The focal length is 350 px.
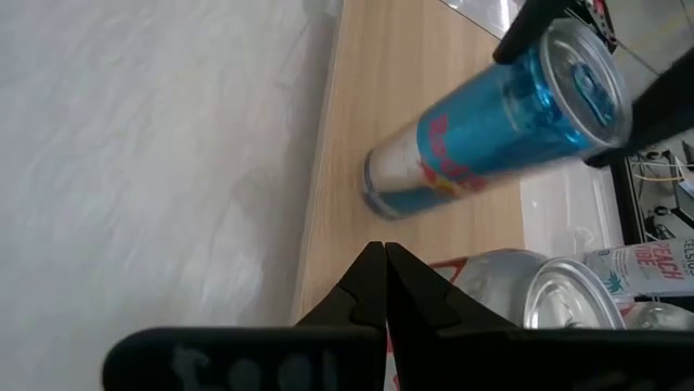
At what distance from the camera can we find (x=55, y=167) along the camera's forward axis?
0.625ft

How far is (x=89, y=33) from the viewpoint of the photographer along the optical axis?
0.22 meters

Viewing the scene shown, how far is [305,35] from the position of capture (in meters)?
0.31

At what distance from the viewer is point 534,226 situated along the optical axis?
0.39 m

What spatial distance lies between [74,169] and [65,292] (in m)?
0.07

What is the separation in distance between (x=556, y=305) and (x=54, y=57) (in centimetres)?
28.9

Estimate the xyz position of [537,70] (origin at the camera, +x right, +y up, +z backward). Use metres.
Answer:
(0.073, 0.050, -0.135)

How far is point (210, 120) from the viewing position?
243 mm

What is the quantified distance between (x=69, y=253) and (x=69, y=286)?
0.02m

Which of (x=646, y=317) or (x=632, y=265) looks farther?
(x=632, y=265)

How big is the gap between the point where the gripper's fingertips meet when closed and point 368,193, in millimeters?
134

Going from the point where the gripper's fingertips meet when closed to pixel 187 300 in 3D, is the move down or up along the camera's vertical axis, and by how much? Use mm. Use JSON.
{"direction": "down", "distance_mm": 41}

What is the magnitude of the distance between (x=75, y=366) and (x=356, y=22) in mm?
290

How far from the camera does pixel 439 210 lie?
274 millimetres

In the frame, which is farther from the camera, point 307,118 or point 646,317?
point 307,118

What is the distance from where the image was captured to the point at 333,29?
32.7 centimetres

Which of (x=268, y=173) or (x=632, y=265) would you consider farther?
(x=632, y=265)

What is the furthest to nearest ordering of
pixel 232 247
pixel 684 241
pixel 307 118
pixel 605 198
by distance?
pixel 605 198 → pixel 684 241 → pixel 307 118 → pixel 232 247

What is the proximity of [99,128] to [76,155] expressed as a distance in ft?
0.07

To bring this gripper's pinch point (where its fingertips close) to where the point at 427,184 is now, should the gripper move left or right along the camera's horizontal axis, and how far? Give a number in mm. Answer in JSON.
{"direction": "right", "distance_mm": 35}

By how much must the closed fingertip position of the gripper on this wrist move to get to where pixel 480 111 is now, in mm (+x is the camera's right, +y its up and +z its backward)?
(50, 58, -50)

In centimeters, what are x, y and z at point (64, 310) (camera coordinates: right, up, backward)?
(-14.3, -5.6, -17.5)

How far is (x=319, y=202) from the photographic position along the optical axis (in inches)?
8.70

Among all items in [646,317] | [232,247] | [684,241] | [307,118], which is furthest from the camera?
[684,241]

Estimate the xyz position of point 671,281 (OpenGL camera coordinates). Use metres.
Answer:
(0.325, -0.083, -0.348)

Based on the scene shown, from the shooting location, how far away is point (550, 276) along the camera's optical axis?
0.13m

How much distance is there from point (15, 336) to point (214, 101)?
0.17 meters
